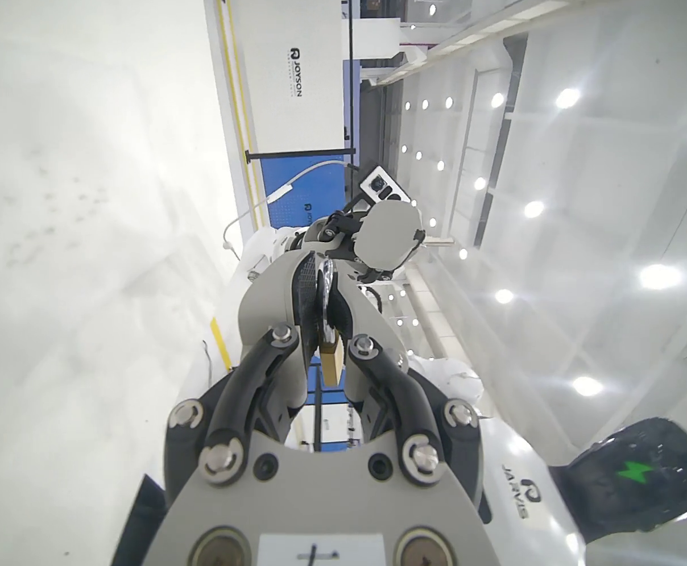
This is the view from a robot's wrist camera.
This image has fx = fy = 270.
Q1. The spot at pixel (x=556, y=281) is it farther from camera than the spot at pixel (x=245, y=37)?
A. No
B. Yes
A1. B.

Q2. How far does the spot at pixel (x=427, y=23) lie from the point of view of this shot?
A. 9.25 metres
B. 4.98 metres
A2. B.

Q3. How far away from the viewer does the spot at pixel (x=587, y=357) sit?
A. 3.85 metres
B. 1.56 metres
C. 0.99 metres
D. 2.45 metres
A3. A.

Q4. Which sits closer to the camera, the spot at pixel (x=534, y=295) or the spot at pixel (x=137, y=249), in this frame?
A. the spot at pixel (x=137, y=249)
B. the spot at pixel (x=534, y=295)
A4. A.

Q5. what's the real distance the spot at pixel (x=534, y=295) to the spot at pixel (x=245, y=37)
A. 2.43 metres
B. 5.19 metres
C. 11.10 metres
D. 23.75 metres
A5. B.

